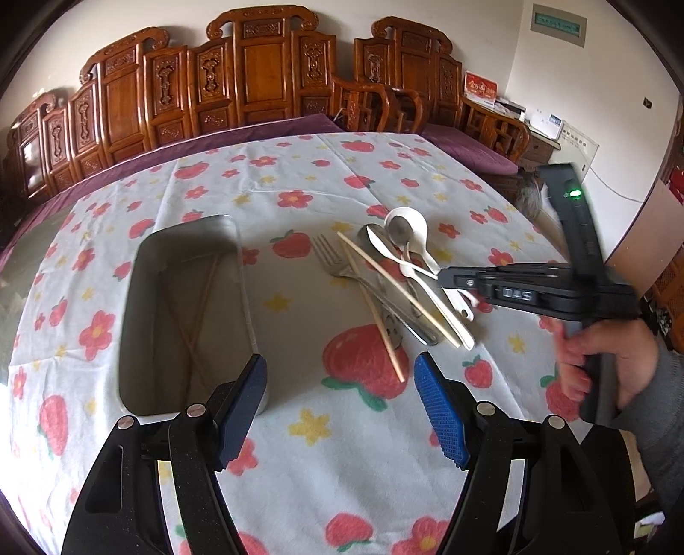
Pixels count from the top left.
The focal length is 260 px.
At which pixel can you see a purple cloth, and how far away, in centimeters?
257,132, 88 centimeters
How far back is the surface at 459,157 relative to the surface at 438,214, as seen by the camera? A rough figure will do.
The surface at 459,157 is 46 centimeters farther back.
